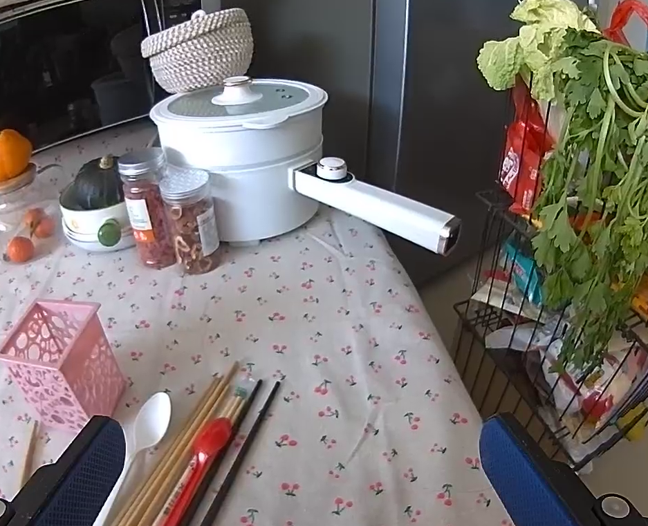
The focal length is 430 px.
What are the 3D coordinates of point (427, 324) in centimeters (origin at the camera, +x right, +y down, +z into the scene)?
(11.2, 6.5, 44.8)

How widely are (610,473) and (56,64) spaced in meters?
1.199

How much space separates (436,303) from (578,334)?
0.588 meters

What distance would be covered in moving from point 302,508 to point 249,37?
23.56 inches

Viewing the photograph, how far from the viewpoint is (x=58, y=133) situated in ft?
1.967

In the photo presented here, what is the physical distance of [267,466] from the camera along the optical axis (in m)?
0.308

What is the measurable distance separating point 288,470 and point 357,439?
63 millimetres

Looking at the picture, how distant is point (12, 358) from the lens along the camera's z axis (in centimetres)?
26.0

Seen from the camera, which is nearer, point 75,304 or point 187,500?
point 187,500

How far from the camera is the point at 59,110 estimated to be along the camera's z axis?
58.3 cm

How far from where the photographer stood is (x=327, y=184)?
48.1 cm

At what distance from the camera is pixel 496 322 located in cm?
57.4

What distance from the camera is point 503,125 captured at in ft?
2.832

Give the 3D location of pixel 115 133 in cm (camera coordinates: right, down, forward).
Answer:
(-38.3, -24.9, 70.2)

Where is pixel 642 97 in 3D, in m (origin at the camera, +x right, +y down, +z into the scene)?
(0.217, -0.117, 0.215)

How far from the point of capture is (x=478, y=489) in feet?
0.929

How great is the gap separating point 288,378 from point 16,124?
59.9 centimetres

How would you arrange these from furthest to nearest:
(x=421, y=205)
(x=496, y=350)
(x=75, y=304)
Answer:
(x=496, y=350)
(x=421, y=205)
(x=75, y=304)

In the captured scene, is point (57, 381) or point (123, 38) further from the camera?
point (123, 38)

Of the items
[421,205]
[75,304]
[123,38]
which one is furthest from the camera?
[123,38]

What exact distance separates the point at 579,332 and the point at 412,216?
200 mm

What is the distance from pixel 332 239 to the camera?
1.885ft
